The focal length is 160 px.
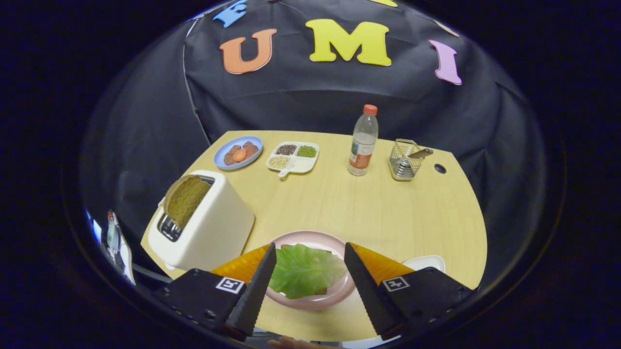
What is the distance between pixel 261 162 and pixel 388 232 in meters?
0.47

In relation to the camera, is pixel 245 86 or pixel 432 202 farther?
pixel 245 86

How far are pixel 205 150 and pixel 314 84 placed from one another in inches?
32.19

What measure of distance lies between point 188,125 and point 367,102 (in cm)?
100.5

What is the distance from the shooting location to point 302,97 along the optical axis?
639 millimetres

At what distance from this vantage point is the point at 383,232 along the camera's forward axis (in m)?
0.32

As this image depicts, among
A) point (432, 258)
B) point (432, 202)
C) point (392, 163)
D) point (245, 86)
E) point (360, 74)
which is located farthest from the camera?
point (245, 86)

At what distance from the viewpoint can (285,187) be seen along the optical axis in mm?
443

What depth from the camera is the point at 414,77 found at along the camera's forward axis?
17.11 inches

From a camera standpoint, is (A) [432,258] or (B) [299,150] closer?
(A) [432,258]

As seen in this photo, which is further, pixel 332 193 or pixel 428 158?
pixel 428 158

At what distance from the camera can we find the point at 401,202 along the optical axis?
37.9 centimetres

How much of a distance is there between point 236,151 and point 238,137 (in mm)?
184

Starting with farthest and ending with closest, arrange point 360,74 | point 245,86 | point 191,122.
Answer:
point 191,122, point 245,86, point 360,74

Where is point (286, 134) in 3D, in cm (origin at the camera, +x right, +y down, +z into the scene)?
(-12.6, -21.7, 66.9)

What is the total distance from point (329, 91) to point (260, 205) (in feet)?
1.99

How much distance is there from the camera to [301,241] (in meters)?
0.30

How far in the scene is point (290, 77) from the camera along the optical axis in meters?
0.56

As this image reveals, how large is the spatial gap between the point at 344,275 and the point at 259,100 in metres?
0.85

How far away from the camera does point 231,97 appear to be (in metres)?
0.64

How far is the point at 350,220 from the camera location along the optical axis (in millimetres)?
352

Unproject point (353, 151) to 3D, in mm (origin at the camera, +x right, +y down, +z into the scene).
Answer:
(106, -81, 414)

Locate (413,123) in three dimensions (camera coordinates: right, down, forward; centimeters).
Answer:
(49.2, -31.1, 62.6)
